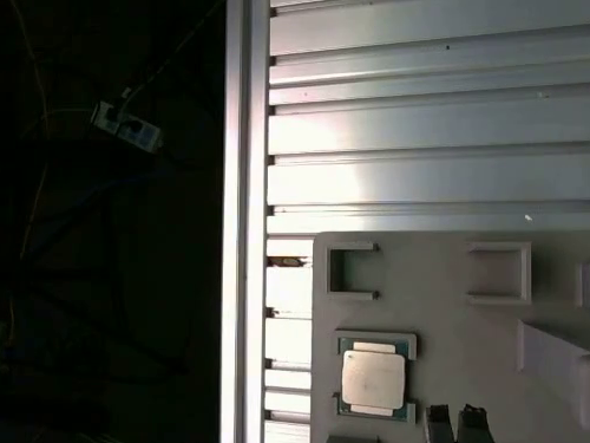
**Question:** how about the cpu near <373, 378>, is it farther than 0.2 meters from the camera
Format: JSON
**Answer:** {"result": true}

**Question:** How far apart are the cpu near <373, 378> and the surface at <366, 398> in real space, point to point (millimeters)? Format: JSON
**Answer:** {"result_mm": 15}

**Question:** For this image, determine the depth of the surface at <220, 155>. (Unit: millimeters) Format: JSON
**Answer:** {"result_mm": 1234}

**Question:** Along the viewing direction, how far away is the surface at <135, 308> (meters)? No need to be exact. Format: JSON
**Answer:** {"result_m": 1.25}

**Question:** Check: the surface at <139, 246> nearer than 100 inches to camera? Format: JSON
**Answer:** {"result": true}

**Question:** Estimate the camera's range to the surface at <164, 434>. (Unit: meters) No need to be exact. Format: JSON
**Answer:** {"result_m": 1.20}

